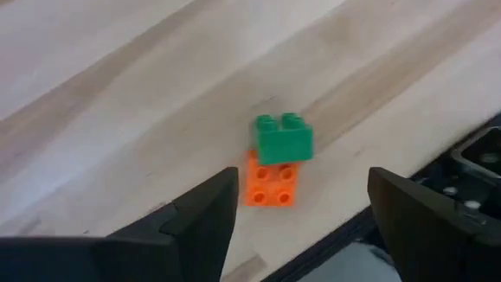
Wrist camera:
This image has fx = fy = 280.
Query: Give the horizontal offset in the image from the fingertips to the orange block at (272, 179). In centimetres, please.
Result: left 1.5
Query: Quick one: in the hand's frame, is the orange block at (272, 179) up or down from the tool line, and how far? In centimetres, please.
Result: down 3.2
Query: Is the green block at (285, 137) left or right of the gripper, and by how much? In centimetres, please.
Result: left 0.7
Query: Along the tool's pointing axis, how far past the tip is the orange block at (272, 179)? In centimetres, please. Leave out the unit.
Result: 5.4
